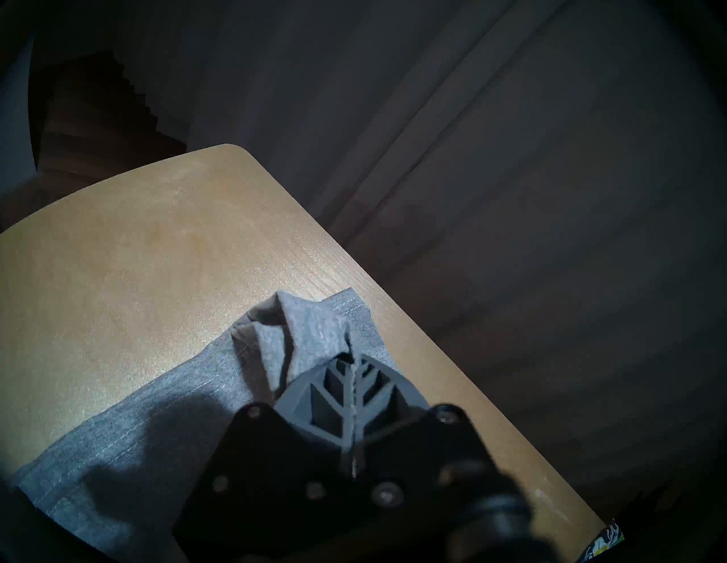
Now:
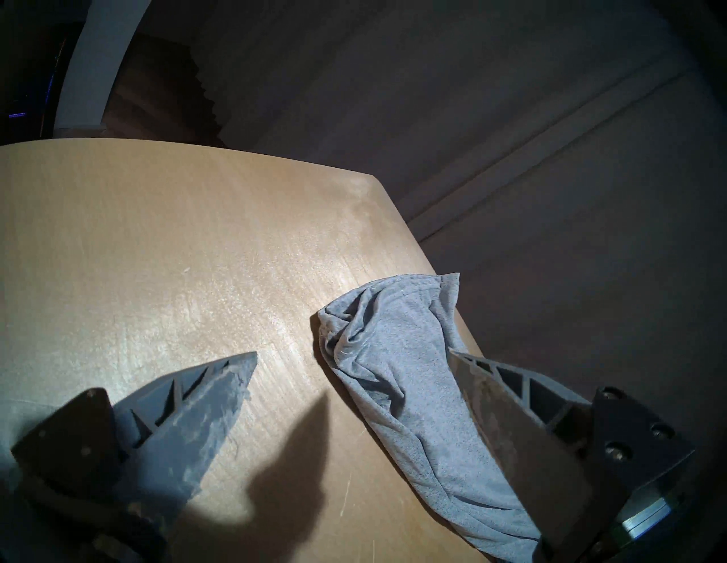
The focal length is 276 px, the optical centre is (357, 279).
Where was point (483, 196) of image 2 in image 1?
[460, 105]
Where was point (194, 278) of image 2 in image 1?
out of view
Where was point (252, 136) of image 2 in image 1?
[186, 115]
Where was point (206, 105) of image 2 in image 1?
[139, 100]
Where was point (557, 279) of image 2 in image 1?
[581, 197]
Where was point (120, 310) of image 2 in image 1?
out of view
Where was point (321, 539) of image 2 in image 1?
out of view
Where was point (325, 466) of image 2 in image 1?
out of view
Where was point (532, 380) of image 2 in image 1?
on the gripper
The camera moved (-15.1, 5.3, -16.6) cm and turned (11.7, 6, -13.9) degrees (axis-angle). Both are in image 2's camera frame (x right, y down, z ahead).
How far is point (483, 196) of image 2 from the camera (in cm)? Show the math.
Same point in image 1: (460, 105)
Lens distortion: too large to triangulate
Depth ≈ 82.8 cm
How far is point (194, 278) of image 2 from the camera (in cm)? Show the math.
Same point in image 1: out of view, so can't triangulate
Depth ≈ 14.7 cm
